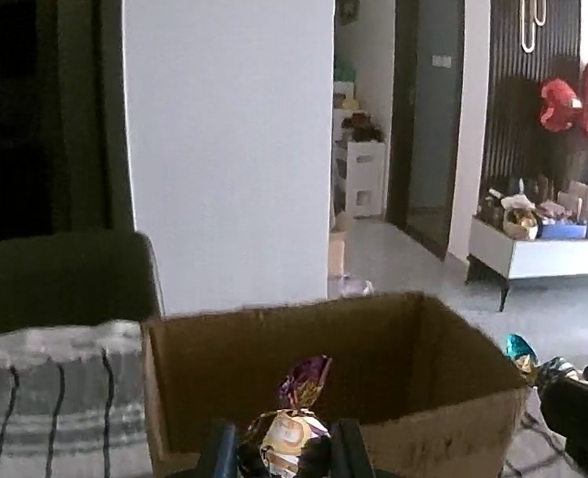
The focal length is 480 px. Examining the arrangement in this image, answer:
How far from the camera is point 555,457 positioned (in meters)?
0.39

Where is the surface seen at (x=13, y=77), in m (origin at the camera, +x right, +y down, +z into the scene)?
(-0.883, -0.552, 1.301)

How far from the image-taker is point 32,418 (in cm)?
43.6

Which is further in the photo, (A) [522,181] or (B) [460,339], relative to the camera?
(A) [522,181]

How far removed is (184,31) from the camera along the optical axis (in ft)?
4.03

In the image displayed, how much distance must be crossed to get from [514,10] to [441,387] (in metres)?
2.49

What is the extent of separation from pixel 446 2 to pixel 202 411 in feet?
10.18

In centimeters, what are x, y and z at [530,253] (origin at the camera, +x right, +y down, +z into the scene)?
(116.2, 3.7, 217.2)

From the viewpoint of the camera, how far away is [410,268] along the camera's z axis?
2766 mm

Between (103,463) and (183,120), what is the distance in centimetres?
107.8

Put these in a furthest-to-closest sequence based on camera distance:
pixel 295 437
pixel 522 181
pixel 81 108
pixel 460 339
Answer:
1. pixel 522 181
2. pixel 81 108
3. pixel 460 339
4. pixel 295 437

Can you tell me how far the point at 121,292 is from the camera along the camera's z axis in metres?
0.68

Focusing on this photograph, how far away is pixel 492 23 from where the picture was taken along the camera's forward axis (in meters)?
2.19

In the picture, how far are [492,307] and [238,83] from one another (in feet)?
5.63

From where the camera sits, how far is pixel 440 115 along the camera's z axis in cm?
299.6

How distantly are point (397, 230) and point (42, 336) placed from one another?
311.0 centimetres

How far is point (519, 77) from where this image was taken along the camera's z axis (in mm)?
2307

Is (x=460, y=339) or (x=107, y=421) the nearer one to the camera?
(x=460, y=339)

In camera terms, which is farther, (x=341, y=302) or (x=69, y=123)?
(x=69, y=123)

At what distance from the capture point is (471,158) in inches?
100.33

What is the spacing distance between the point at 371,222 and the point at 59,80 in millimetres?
2644

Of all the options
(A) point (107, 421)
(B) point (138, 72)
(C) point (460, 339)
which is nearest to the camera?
(C) point (460, 339)

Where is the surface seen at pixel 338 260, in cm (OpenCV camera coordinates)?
(18.9, 9.1, 202.4)
